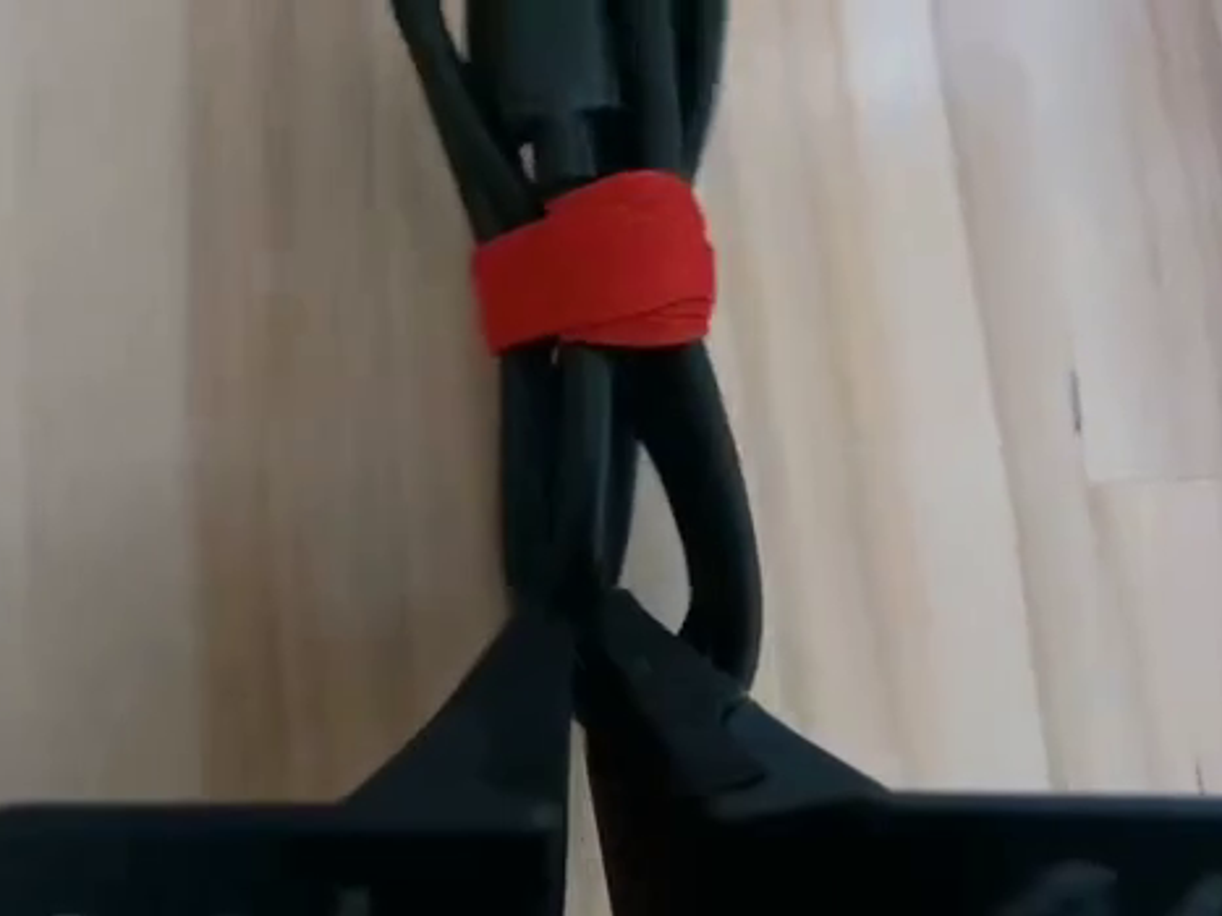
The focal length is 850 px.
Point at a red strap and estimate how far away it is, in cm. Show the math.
Location: (597, 276)
Edges: (474, 264), (712, 256)
Apparent span = sqrt((712 - 474)^2 + (264 - 256)^2) = 238 px
Physical span: about 2.8 cm
Distance from the camera = focal length * physical span / apparent span = 850 * 2.8 / 238 = 10.0 cm
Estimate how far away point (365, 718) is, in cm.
11.4
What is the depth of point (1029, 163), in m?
0.17
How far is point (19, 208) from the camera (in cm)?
10.6
